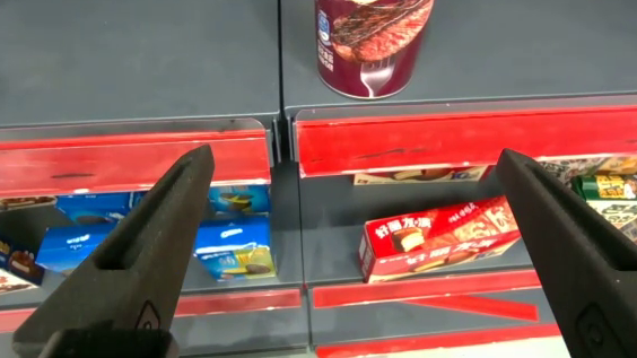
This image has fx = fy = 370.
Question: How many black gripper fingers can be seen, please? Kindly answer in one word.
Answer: Two

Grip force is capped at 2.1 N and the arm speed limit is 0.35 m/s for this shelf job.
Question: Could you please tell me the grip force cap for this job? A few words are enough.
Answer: 2.1 N

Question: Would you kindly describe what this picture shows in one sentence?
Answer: Two black gripper fingers reach towards grey shelves with red edges, which hold a dark red can and several colourful packaged boxes.

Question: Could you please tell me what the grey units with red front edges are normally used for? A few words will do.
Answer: Holding and displaying goods

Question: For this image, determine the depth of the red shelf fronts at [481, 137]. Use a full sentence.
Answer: The camera is separated from the red shelf fronts at [481, 137] by 27.2 cm.

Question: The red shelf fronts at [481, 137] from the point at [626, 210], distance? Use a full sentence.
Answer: A string stretched from the red shelf fronts at [481, 137] to the point at [626, 210] would measure 44.1 cm.

